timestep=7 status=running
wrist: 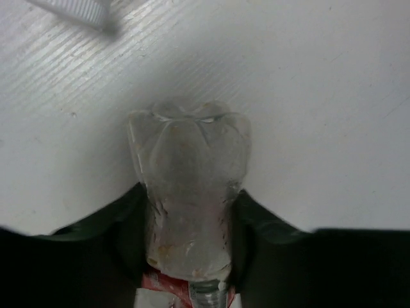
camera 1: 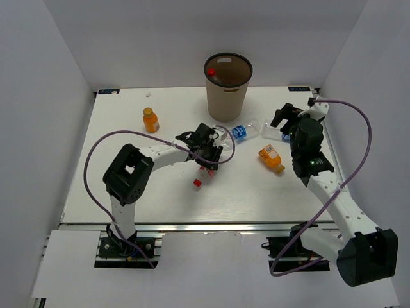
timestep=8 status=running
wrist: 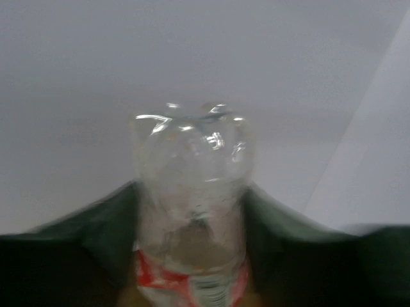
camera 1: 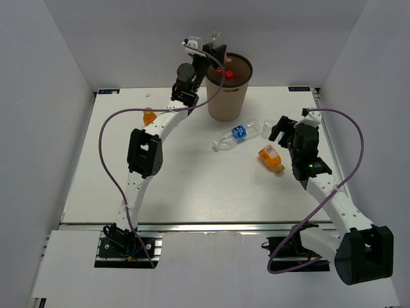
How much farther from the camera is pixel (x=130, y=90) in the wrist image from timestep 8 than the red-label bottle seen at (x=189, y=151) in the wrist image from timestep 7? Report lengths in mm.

144 mm

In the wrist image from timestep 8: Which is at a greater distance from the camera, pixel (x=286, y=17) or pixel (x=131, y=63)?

pixel (x=286, y=17)

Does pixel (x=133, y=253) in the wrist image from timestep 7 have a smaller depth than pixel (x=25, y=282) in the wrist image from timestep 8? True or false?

false

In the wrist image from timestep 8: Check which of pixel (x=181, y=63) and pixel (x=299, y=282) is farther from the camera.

pixel (x=181, y=63)

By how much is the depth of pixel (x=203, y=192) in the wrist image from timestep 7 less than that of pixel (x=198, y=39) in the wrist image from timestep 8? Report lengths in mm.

162 mm

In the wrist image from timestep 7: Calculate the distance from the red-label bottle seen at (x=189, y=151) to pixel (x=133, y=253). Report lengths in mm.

52 mm

